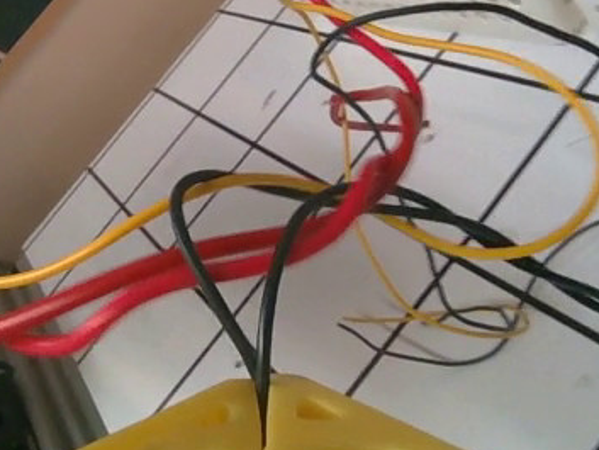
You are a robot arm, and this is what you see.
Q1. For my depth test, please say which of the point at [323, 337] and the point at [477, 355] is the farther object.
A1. point at [323, 337]

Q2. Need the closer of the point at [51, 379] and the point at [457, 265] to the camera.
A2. point at [457, 265]

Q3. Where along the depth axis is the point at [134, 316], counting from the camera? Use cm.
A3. 45.6

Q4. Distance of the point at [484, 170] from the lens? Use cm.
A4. 33.9

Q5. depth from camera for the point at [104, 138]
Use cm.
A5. 70.7

